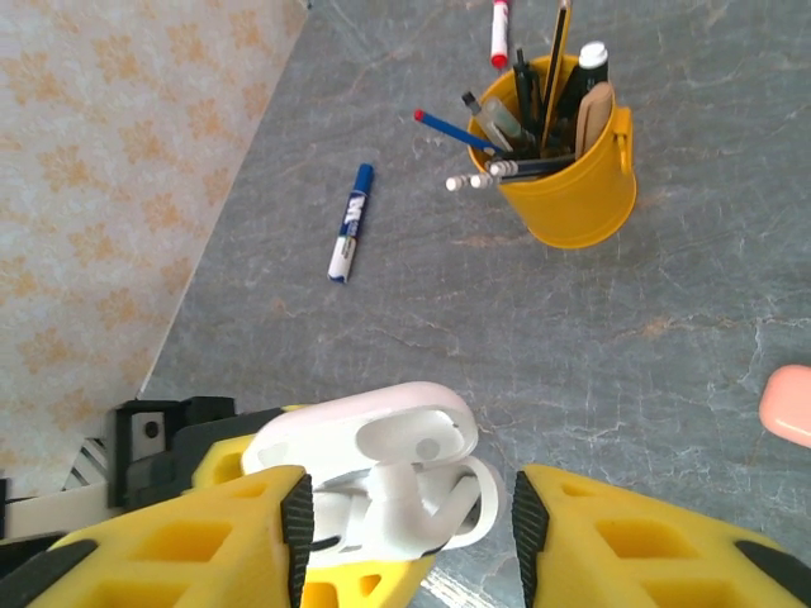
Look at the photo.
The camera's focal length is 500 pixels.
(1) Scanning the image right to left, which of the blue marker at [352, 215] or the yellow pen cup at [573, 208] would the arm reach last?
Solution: The blue marker
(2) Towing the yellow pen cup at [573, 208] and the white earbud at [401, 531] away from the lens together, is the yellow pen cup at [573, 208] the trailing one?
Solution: No
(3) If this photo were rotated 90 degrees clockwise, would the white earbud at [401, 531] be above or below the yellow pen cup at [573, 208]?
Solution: Above
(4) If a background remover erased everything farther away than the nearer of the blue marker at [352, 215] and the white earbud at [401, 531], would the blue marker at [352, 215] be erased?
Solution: Yes
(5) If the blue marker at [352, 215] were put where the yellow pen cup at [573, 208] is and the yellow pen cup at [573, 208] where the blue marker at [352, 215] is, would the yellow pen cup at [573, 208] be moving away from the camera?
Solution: Yes
